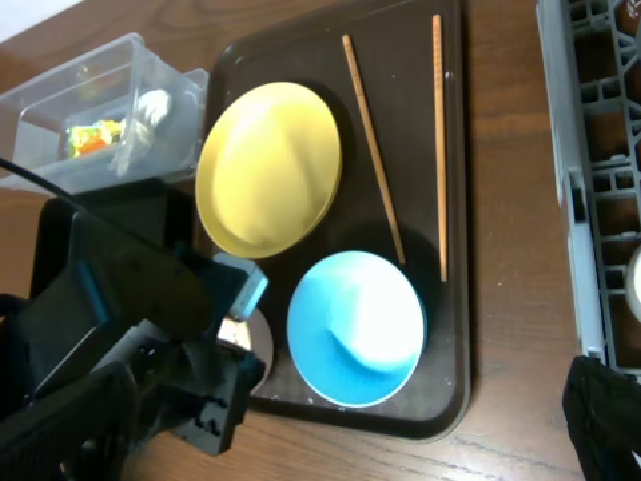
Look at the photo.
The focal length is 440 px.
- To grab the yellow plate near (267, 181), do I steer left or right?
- Pretty sure it's left.
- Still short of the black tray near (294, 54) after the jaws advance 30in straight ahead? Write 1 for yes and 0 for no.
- 0
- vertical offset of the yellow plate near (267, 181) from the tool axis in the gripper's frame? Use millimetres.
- For the arm to point straight at the yellow plate near (267, 181), its up/down shift in the end effector's frame is 63mm down.
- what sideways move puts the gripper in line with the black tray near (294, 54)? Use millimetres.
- Roughly 54mm to the left for the black tray near (294, 54).
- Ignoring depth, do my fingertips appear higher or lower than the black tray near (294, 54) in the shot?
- The fingertips are lower in the shot.
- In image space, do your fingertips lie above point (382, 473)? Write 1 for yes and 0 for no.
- 1.
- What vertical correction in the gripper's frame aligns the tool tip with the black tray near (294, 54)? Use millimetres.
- The gripper's vertical error to the black tray near (294, 54), expressed in its own frame, is 59mm up.
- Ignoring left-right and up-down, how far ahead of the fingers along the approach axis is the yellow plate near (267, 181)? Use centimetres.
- The yellow plate near (267, 181): 36.7cm.
